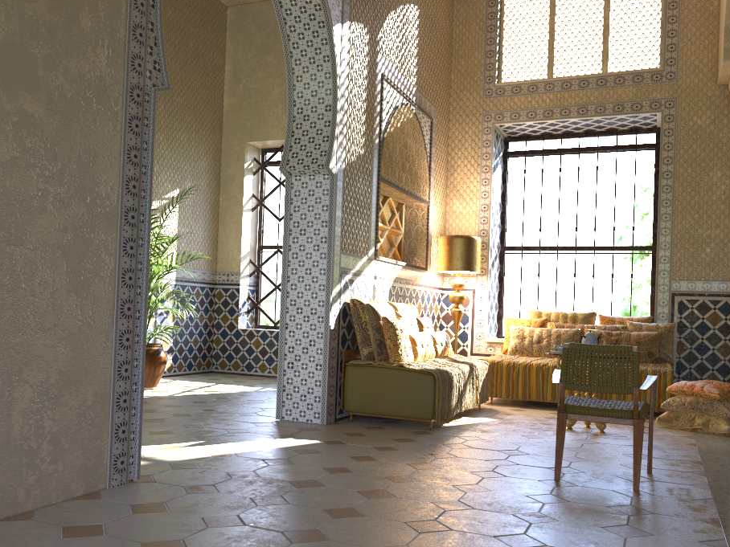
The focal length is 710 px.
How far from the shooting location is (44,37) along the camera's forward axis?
470cm

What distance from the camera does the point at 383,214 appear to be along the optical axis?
36.8ft

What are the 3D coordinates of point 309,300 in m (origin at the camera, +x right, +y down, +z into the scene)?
(-0.70, 0.34, 8.88)

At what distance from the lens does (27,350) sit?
15.0 feet

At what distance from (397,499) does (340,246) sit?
4330 millimetres

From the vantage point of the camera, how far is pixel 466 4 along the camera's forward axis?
13622 millimetres

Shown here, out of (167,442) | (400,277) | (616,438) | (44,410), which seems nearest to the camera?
(44,410)

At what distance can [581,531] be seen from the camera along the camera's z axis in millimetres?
4690

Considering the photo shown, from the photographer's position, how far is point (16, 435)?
4.47 metres

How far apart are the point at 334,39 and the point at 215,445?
4990 millimetres

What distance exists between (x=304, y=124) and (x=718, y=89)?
7209 millimetres

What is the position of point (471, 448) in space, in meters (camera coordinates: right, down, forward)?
(1.14, 1.87, 7.56)

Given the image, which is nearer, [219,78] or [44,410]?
[44,410]

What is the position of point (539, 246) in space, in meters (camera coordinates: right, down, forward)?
(3.33, -0.50, 13.74)

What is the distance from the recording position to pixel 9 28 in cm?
444

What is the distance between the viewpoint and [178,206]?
14.1 m

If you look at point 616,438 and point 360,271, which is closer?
point 616,438

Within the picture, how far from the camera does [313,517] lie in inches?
186

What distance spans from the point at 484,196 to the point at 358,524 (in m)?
9.43

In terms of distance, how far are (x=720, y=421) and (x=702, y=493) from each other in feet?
12.5

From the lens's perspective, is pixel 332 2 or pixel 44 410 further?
pixel 332 2

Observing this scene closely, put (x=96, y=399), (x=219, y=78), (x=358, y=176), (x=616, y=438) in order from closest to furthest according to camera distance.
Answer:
(x=96, y=399), (x=616, y=438), (x=358, y=176), (x=219, y=78)

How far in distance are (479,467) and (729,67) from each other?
316 inches
